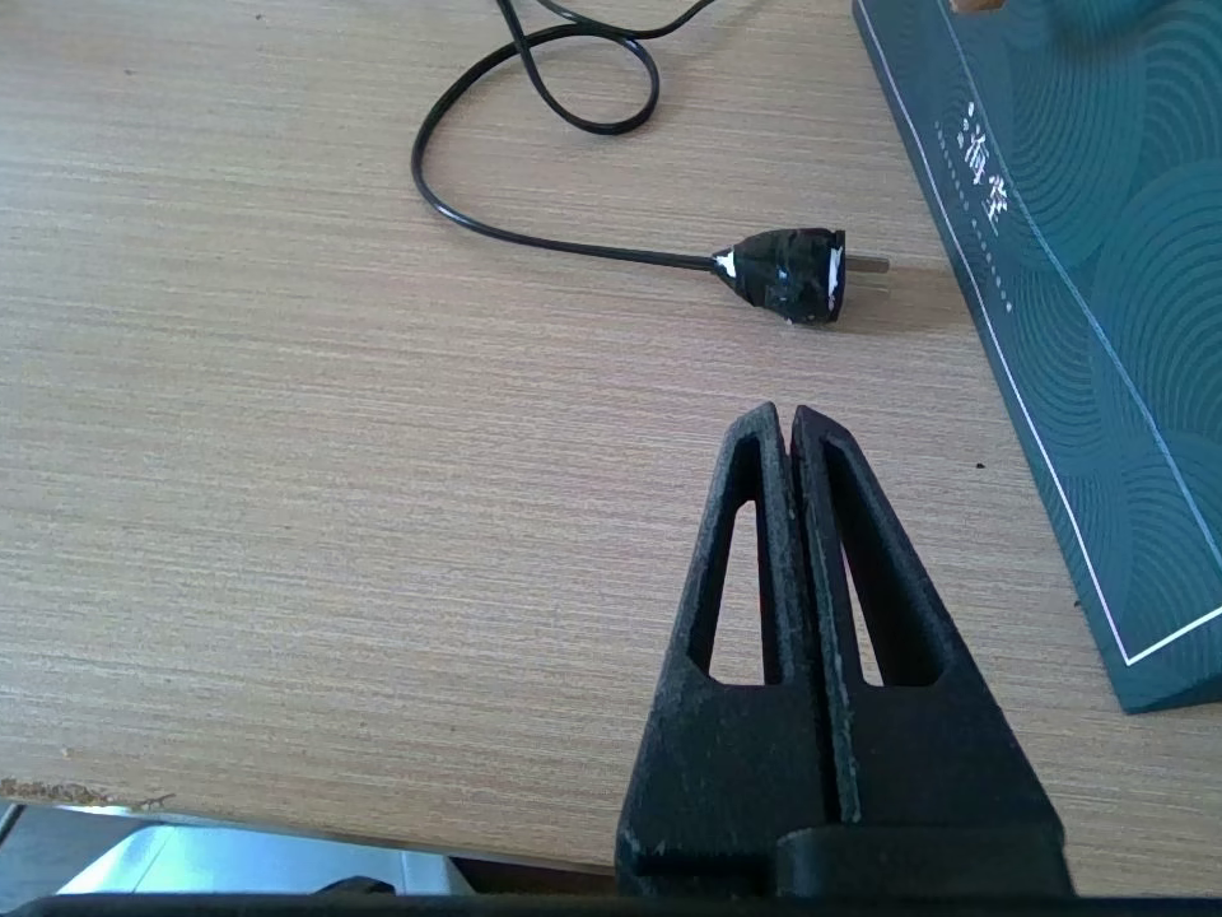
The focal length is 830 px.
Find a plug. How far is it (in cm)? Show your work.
Location: (784, 265)
Endpoints: (800, 228), (800, 322)
Span in the image = 322 - 228 = 94 px
Physical span: about 2.9 cm
Distance from the camera = focal length * physical span / span in the image = 830 * 2.9 / 94 = 25.6 cm
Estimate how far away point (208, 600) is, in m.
0.229
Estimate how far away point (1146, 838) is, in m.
0.205
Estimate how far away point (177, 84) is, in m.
0.327
